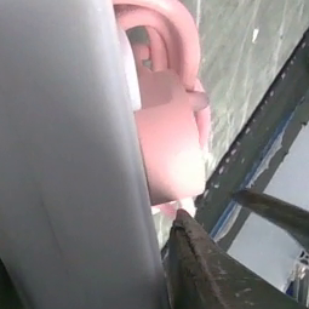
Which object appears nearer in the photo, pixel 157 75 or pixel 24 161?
pixel 24 161

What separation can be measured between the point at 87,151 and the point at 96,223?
0.015 m

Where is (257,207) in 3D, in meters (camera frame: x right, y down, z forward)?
(0.030, 0.016, 0.155)

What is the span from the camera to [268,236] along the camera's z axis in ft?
1.879

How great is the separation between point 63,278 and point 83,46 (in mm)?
45

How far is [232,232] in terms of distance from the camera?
1.544 feet

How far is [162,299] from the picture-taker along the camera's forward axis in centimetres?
10.6

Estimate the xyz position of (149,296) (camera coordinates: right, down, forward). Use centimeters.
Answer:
(-0.1, 2.8, 10.2)

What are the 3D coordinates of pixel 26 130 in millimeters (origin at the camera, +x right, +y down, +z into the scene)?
(-19, -4, 78)

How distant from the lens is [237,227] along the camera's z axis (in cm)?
48.6

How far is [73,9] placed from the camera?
0.070 metres

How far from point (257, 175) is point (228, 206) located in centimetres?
4.7

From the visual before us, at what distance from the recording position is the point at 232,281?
9.2 centimetres

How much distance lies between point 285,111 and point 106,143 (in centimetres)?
42.5

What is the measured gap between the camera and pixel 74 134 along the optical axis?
0.261 ft

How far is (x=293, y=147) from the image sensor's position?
56.1 centimetres

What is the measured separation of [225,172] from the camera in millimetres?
414

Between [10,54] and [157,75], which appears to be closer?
[10,54]

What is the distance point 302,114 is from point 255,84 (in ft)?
0.503

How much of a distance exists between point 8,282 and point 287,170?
511 mm
